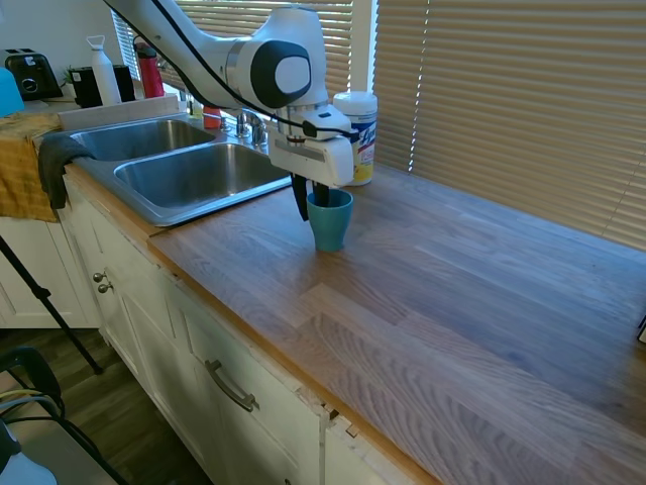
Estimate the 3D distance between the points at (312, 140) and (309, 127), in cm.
2.2
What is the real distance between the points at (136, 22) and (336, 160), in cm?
30.5
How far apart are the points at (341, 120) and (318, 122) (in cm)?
3.8
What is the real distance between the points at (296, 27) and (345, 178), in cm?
22.0
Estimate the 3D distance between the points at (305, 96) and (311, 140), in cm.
6.5
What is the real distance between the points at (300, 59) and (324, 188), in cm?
21.3
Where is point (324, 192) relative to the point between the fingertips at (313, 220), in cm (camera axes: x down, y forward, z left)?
-4.5, -6.3, -2.1
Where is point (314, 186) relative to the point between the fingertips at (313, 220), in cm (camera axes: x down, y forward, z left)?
-5.5, -6.3, -0.3
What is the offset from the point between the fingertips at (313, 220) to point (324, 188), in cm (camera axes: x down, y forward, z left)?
-5.1, -6.8, -2.0
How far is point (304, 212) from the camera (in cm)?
75.6
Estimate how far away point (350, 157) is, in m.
0.618
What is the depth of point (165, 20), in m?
0.497
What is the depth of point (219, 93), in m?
0.557
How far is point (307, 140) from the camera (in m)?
0.622
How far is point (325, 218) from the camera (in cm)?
72.2
